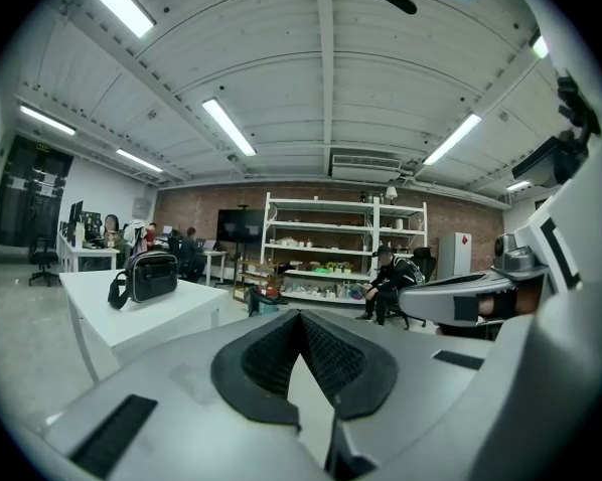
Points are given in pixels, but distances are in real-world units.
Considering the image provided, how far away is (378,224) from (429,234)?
1578 millimetres

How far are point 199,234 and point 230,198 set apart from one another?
126.1 cm

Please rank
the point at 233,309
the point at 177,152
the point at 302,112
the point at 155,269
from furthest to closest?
the point at 177,152, the point at 233,309, the point at 302,112, the point at 155,269

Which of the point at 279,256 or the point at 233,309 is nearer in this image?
the point at 233,309

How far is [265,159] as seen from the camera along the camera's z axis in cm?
296.3

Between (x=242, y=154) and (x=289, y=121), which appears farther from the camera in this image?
(x=242, y=154)

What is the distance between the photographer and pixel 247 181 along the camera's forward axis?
3385 millimetres

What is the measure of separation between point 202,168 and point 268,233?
2.52m

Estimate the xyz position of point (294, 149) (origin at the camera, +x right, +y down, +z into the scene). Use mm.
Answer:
(-115, -1708, 2583)

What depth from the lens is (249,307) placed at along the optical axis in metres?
1.77

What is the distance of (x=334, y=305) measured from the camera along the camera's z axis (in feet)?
8.25

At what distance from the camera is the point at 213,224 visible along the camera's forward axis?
11.467ft

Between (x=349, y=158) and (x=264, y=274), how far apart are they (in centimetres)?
266.3

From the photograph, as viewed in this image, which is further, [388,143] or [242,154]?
[242,154]

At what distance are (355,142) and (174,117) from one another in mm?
2987

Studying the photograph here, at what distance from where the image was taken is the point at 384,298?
5.697 ft

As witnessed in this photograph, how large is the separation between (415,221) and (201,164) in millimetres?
5129

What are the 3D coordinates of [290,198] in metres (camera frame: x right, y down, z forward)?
(-0.231, -0.928, 3.288)

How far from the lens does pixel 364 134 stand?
2004mm

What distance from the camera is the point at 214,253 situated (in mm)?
2867

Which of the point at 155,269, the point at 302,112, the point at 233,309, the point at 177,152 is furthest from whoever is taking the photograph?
the point at 177,152

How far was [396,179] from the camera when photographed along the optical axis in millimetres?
2859

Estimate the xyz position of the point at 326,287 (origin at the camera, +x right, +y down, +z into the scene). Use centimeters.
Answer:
(49.9, 90.9, 287.0)
